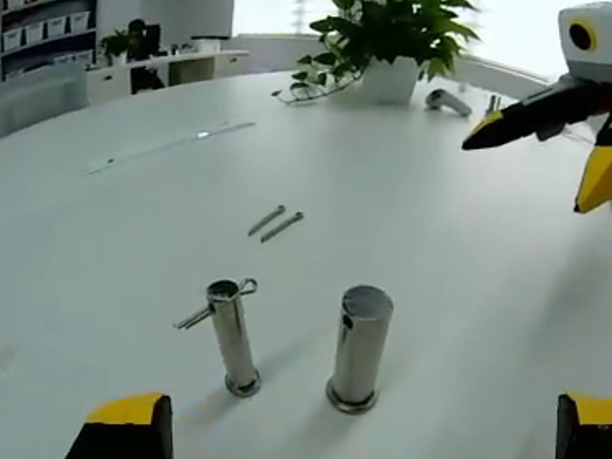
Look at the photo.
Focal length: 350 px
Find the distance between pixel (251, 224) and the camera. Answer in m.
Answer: 0.300 m
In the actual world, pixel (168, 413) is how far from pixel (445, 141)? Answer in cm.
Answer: 59.4 cm
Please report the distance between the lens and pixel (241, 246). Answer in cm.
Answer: 27.2 cm
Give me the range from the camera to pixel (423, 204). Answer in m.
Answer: 0.347 m
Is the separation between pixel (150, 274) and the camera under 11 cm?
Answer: No
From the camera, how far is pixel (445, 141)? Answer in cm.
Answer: 57.1 cm
